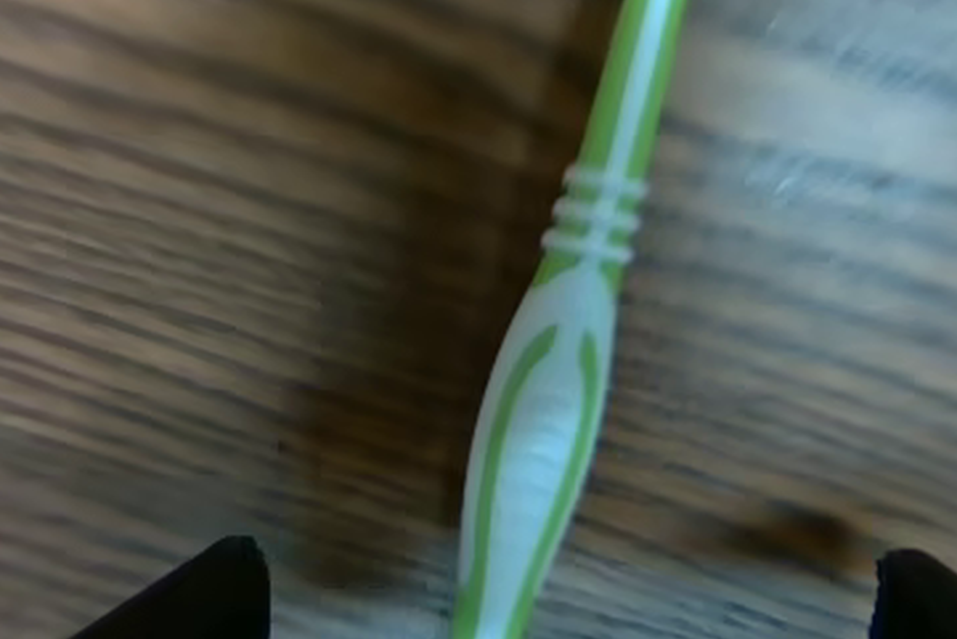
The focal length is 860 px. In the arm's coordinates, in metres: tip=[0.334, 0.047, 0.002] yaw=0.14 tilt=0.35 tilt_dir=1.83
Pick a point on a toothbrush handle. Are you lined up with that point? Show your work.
Toothbrush handle: at (536, 428)
Spot straight below the gripper: (574, 541)
Offset right in the picture ≈ -0.003 m
Offset up in the picture ≈ 0.019 m
Picture right, in the arm's axes = (cos(yaw), sin(yaw)) = (cos(0.14), sin(0.14)) = (0.990, 0.140)
Picture up, in the arm's axes = (-sin(yaw), cos(yaw)) = (-0.140, 0.990)
Move = offset right × picture right + offset up × picture up = -0.003 × (0.990, 0.140) + 0.019 × (-0.140, 0.990) = (-0.006, 0.018) m
Target = tip + move = (0.334, 0.047) + (-0.006, 0.018) = (0.328, 0.065) m
Distance to move = √((-0.006)² + 0.018²) = 0.019 m
Lined up (within 0.02 m)? 0.019 < 0.02, so yes
